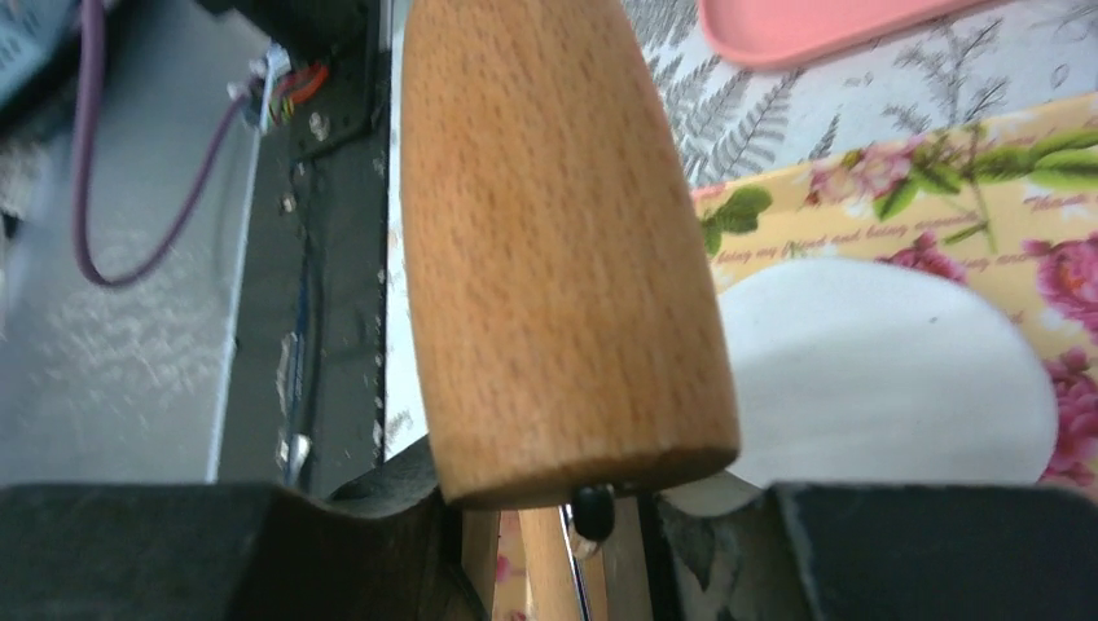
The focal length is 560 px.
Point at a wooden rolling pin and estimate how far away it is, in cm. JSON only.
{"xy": [574, 359], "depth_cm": 6.9}
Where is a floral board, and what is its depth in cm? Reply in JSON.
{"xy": [962, 203], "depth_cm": 18.8}
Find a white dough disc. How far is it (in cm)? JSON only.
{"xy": [894, 387], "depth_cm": 17.6}
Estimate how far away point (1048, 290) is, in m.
0.169
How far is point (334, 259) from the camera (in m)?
0.333
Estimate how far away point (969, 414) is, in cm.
16.3
